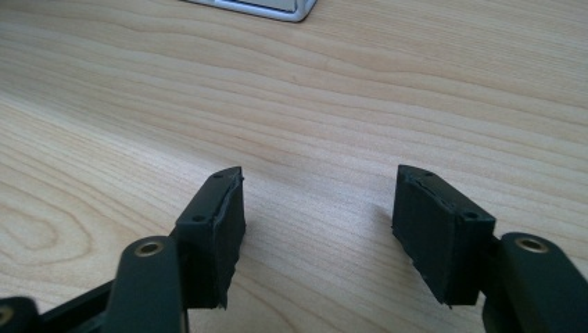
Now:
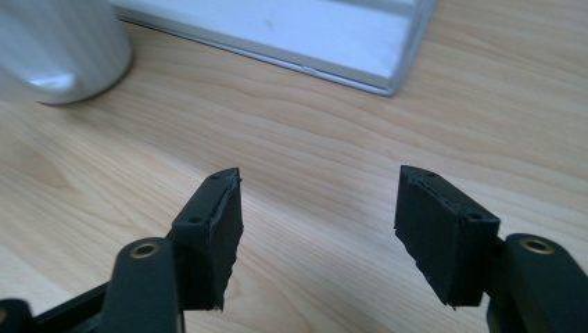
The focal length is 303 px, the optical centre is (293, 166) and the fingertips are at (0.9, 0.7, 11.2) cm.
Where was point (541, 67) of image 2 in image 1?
out of view
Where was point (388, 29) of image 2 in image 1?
out of view
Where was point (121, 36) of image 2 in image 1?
out of view
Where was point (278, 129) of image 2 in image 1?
[164, 63]
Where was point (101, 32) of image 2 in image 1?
out of view
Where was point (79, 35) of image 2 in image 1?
out of view
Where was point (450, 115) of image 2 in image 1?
[365, 38]
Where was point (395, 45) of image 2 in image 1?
out of view
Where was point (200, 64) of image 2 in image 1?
[76, 1]
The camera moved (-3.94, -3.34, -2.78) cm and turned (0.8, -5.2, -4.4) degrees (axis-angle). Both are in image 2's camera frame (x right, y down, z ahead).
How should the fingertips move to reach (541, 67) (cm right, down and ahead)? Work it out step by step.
Match in image 1: out of view, so can't triangulate
Estimated depth ≈ 21.3 cm
Right of the camera ≈ 17.7 cm
Down from the camera ≈ -7.0 cm
From the fingertips = (right, down, depth) - fingertips = (17.7, -7.0, 21.3) - (0.9, 0.7, 11.2) = (16.8, -7.7, 10.1) cm
Between the fingers? no
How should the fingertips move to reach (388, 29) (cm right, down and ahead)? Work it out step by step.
Match in image 1: out of view, so can't triangulate
Estimated depth ≈ 21.1 cm
Right of the camera = (x - centre x) · depth / focal length = (388 - 293) · 21.1 / 303 = 6.6 cm
Down from the camera = (y - centre y) · depth / focal length = (29 - 166) · 21.1 / 303 = -9.5 cm
From the fingertips = (right, down, depth) - fingertips = (6.6, -9.5, 21.1) - (0.9, 0.7, 11.2) = (5.7, -10.2, 9.9) cm
Between the fingers? no
